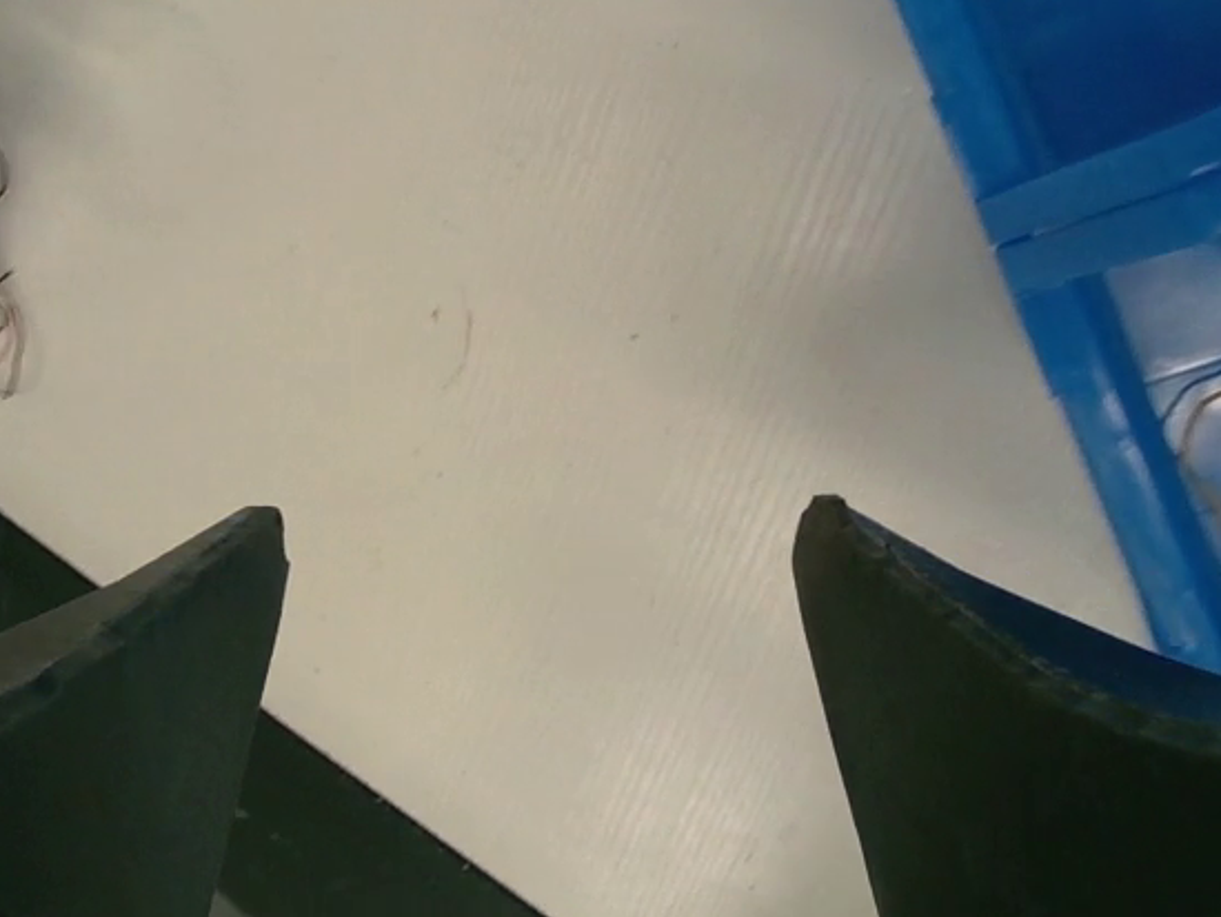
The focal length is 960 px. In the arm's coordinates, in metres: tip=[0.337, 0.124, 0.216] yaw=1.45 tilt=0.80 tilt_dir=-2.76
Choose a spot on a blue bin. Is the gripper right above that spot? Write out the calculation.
Blue bin: at (1195, 29)
Spot straight below the gripper: (802, 341)
Offset right in the picture ~ 0.103 m
Offset up in the picture ~ 0.093 m
Picture right, in the arm's axes = (cos(yaw), sin(yaw)) = (cos(1.45), sin(1.45)) = (0.121, 0.993)
Picture up, in the arm's axes = (-sin(yaw), cos(yaw)) = (-0.993, 0.121)
Move = offset right * picture right + offset up * picture up = 0.103 * (0.121, 0.993) + 0.093 * (-0.993, 0.121) = (-0.080, 0.114) m
Target = tip + move = (0.337, 0.124) + (-0.080, 0.114) = (0.257, 0.238) m
Distance to move = sqrt((-0.080)**2 + 0.114**2) = 0.139 m
Lined up (within 0.02 m)? 0.139 >= 0.02, so no
